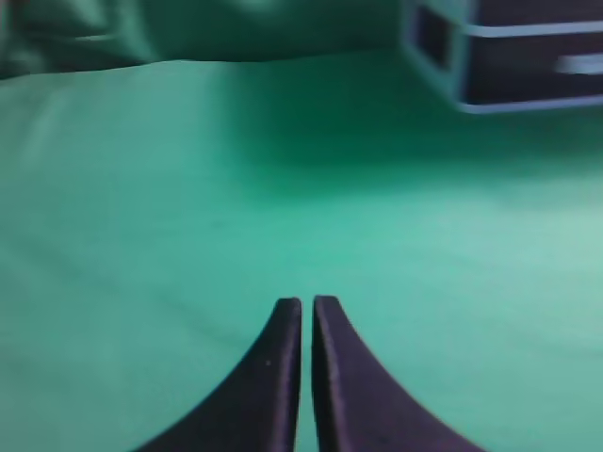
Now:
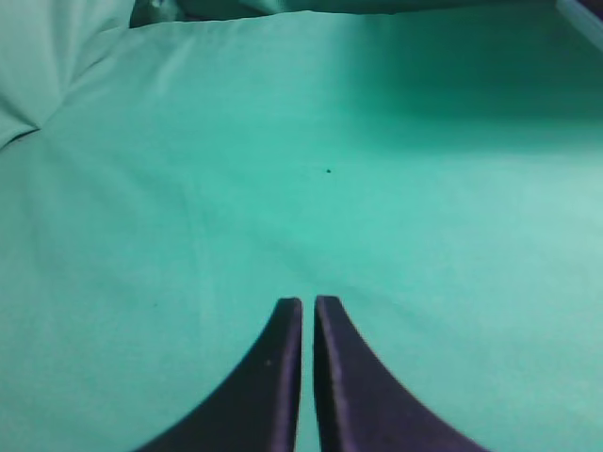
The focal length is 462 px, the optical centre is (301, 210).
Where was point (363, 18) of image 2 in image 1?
[235, 66]
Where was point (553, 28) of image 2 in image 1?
[399, 73]
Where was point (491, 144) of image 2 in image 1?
[357, 186]
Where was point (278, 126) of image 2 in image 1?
[163, 182]
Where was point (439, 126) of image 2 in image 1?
[313, 172]
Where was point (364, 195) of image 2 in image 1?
[253, 245]
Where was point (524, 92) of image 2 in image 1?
[380, 135]
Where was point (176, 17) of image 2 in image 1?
[43, 68]
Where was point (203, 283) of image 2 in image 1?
[103, 358]
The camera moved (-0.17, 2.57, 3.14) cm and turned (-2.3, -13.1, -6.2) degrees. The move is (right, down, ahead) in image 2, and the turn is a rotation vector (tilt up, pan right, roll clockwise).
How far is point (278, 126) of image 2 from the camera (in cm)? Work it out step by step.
In image 1: (163, 182)
Lens distortion: small
Corrected for the turn = (163, 182) rotated by (2.3, 13.1, 6.2) degrees = (277, 156)
Disparity in y = 156 - 126 = 30 px
Pixels from centre = 156 - 210 = -54 px
Depth = (focal length * move down - pixels from centre * move ahead) / disparity = (462 * 2.57 - (-54) * 3.14) / 30 = (1187.34 - (-169.56)) / 30 = 1356.9 / 30 = 45.2 cm
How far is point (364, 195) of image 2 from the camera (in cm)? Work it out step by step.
In image 1: (253, 245)
Lens distortion: small
Corrected for the turn = (253, 245) rotated by (2.3, 13.1, 6.2) degrees = (356, 227)
Disparity in y = 227 - 195 = 32 px
Pixels from centre = 227 - 210 = 17 px
Depth = (focal length * move down - pixels from centre * move ahead) / disparity = (462 * 2.57 - 17 * 3.14) / 32 = (1187.34 - 53.38) / 32 = 1133.96 / 32 = 35.4 cm
